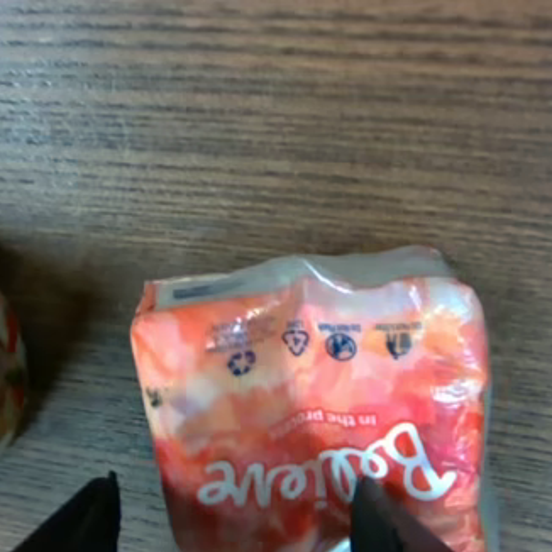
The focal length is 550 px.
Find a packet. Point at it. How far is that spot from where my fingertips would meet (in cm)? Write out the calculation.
Where the fingertips would meet: pixel (233, 505), depth ≈ 9.5 cm
Packet: pixel (314, 354), depth ≈ 8.5 cm
Forward = object depth - fingertip depth = 8.5 - 9.5 = -1.0 cm
Right of the fingertips ≈ 1.2 cm
Down from the fingertips ≈ -2.7 cm
Straight-line distance = sqrt(forward^2 + right^2 + down^2) = sqrt((-1.0)^2 + 1.2^2 + (-2.7)^2) = 3.1 cm
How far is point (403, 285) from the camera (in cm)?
8.3
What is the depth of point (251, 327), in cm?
8.5
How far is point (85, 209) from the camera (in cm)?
11.1
